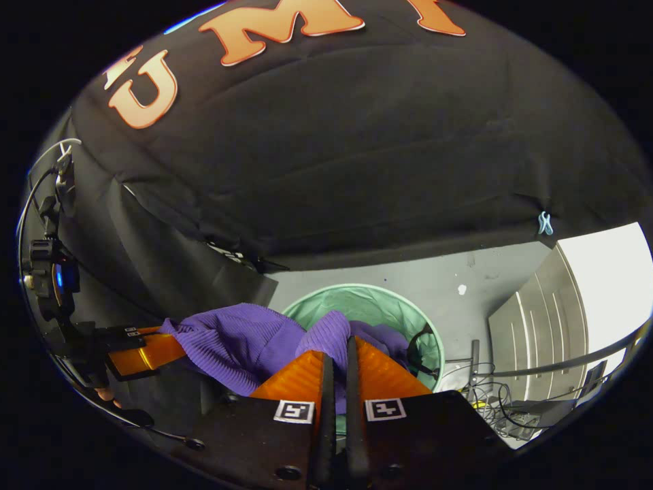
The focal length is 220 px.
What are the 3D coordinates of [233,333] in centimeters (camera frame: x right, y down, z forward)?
(-7.9, 8.3, 15.8)

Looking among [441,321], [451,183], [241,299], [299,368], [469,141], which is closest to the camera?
[299,368]

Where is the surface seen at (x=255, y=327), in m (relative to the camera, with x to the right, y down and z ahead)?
(-0.060, 0.077, 0.162)

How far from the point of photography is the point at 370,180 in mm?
705

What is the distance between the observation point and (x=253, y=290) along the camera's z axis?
47.06 inches

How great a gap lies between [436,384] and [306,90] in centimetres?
89.5

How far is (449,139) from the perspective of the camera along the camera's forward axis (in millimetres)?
527

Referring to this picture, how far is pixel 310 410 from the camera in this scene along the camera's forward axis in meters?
0.062

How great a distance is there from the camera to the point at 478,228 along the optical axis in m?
0.832

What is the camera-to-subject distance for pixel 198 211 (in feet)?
2.832

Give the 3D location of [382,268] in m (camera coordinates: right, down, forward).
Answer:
(0.311, 0.147, 1.171)

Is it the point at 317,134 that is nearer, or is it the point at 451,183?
the point at 317,134

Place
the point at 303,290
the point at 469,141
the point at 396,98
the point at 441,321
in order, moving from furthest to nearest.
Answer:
the point at 303,290 → the point at 441,321 → the point at 469,141 → the point at 396,98

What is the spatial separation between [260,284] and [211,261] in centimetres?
35.4

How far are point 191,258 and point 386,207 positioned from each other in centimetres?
93.3

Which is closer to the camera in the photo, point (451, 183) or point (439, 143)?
point (439, 143)

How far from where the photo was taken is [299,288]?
1.290m

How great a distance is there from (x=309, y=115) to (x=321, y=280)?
1.012 meters

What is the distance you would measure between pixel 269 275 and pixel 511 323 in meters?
1.299

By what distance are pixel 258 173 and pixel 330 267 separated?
30.01 inches

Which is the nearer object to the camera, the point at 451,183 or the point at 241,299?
the point at 451,183

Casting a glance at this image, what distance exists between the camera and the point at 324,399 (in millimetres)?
72

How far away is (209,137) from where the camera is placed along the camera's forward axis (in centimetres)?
54.0
